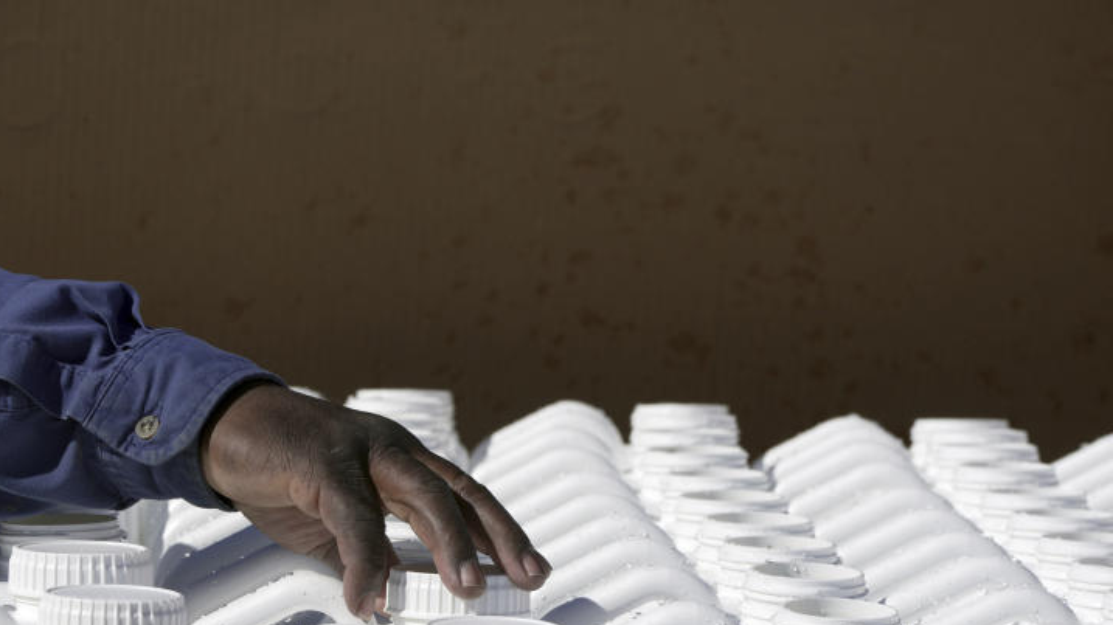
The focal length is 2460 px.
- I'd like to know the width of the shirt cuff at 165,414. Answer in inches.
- Best guess: 3.4in.
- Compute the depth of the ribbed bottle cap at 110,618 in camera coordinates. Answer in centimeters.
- Around 112.3cm.
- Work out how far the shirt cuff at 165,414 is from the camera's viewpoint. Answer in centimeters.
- Somewhere near 119.1cm.
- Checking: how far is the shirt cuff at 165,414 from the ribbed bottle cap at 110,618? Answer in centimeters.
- Best guess: 11.8cm.
